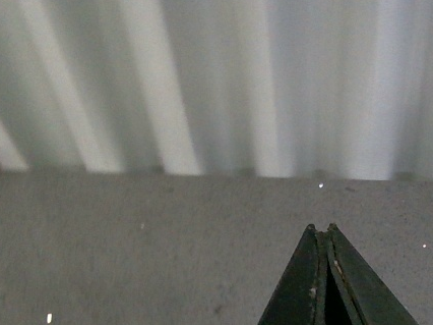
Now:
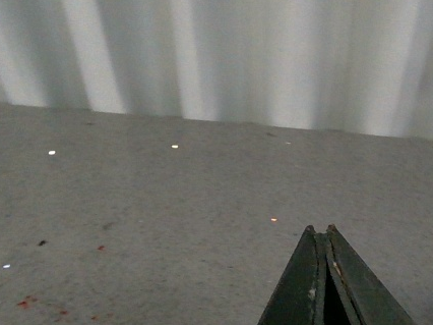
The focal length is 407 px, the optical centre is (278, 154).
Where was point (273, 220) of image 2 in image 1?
hidden
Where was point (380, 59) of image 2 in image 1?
out of view
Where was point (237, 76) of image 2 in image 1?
[312, 134]
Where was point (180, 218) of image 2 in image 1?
hidden
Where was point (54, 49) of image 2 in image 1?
[130, 119]
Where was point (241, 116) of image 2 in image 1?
[316, 170]
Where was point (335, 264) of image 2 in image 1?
on the gripper
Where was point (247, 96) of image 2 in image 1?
[322, 151]
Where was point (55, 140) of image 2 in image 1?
[142, 211]
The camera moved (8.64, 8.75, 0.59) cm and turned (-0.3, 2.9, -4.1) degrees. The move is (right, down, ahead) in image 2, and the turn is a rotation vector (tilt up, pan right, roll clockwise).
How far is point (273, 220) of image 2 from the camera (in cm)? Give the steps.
Same point in image 1: hidden, so can't triangulate
Depth ~ 46.5 cm
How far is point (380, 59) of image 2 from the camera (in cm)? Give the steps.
Same point in image 1: out of view, so can't triangulate
Depth ~ 57.0 cm
